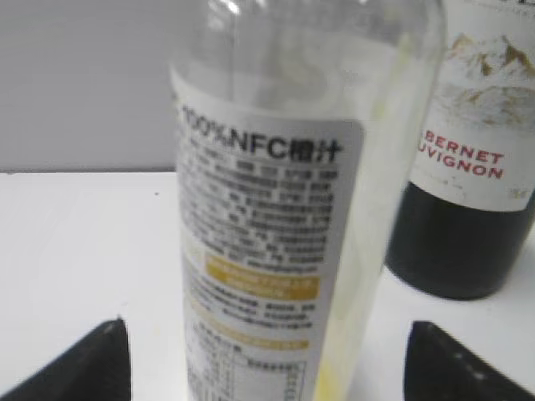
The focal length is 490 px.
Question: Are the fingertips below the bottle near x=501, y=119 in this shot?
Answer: Yes.

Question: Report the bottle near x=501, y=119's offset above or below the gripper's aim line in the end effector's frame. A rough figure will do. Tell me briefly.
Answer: Move 5 cm up.

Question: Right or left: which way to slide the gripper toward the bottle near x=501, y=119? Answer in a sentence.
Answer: The side of the gripper that the bottle near x=501, y=119 is on is the right.

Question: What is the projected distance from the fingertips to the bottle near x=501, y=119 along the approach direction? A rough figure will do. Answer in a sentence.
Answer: In the gripper's forward direction, the gap from the tips to the bottle near x=501, y=119 measures 6 cm.

